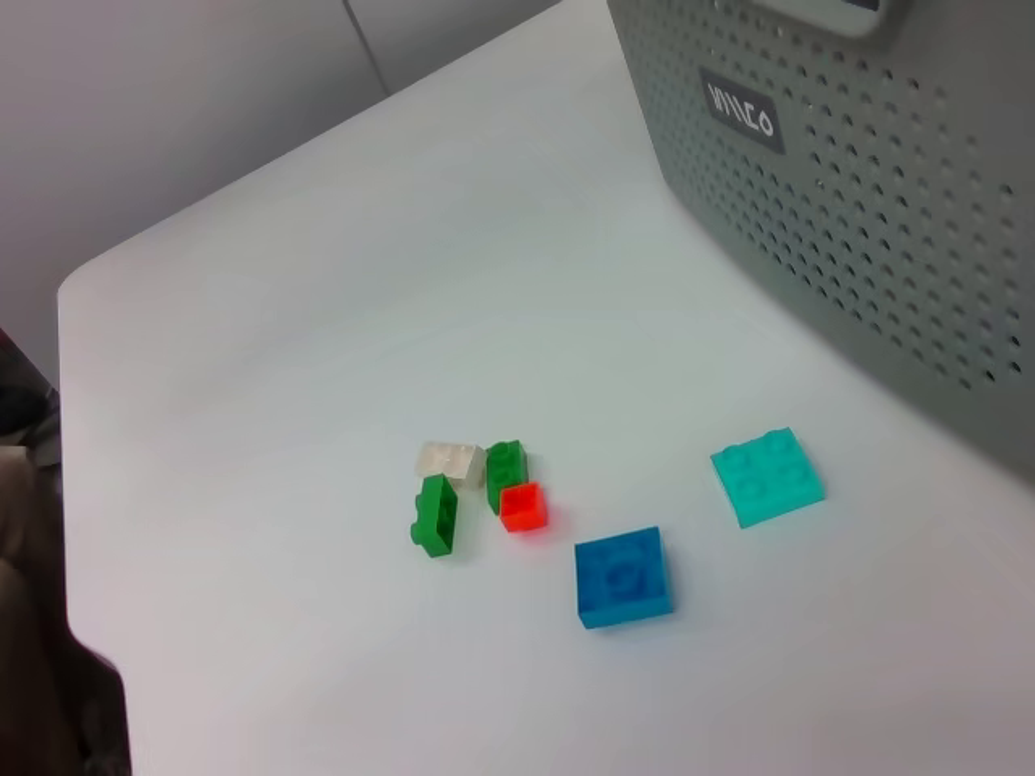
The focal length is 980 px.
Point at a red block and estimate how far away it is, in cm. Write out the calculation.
Position in the image: (523, 505)
Opposite edges: (517, 485), (526, 529)
Span in pixels = sqrt((526 - 517)**2 + (529 - 485)**2) = 45 px
Physical span ~ 1.8 cm
Distance = focal length * physical span / span in pixels = 980 * 1.8 / 45 = 39.2 cm
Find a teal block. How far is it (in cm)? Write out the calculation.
Position in the image: (770, 480)
Opposite edges: (727, 491), (809, 461)
Span in pixels = sqrt((809 - 727)**2 + (491 - 461)**2) = 87 px
Physical span ~ 3.1 cm
Distance = focal length * physical span / span in pixels = 980 * 3.1 / 87 = 34.9 cm
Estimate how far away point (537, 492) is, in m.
0.391
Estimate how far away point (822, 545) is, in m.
0.342
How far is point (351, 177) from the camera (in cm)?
70.2
